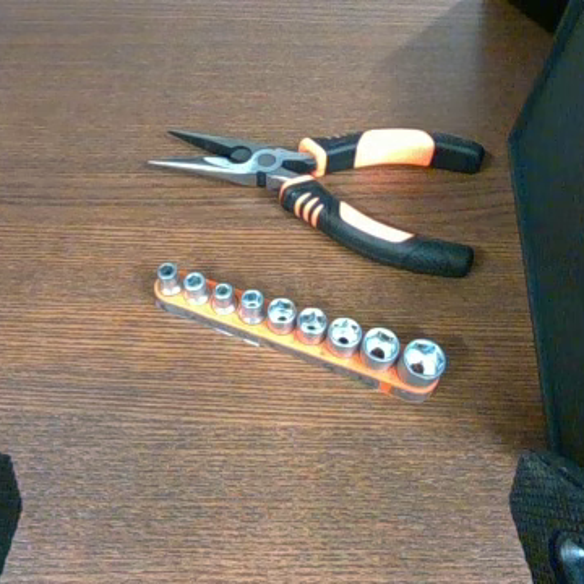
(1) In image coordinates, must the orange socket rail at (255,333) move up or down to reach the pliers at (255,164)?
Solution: up
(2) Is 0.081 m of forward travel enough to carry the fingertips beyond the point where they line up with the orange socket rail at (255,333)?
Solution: no
